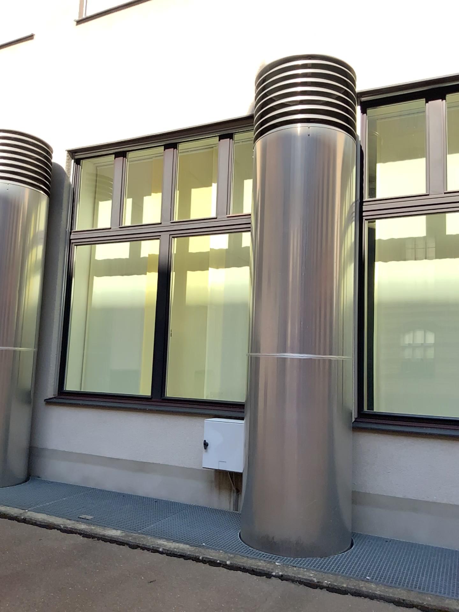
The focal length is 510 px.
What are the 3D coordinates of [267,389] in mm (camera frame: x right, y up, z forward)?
(258, -592, 3539)

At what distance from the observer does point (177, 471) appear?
4719 millimetres

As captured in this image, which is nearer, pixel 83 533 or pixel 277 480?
pixel 277 480

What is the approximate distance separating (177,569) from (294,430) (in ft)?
3.70

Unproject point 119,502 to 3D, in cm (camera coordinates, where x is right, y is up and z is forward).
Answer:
(-98, -175, 452)

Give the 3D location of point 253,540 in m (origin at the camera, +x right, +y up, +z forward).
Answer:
(0.16, -1.61, 3.48)

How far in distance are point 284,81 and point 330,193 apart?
984mm

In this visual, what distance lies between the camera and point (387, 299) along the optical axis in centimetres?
466

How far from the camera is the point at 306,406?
346cm

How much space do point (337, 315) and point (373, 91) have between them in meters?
2.10

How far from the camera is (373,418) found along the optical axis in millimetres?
4109

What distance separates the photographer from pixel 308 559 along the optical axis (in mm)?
3301

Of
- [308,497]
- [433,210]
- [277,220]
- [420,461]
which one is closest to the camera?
[308,497]

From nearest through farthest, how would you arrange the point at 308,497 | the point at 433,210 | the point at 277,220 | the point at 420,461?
the point at 308,497
the point at 277,220
the point at 420,461
the point at 433,210

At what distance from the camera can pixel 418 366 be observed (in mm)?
4465

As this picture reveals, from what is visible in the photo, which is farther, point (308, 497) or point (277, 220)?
point (277, 220)

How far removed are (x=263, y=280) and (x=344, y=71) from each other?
162 cm

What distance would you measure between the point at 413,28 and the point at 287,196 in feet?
6.57

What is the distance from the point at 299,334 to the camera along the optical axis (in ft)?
11.5

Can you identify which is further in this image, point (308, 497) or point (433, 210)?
point (433, 210)

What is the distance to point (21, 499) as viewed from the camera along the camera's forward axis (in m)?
4.36

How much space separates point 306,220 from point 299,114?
805 mm

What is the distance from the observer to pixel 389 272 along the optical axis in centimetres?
470
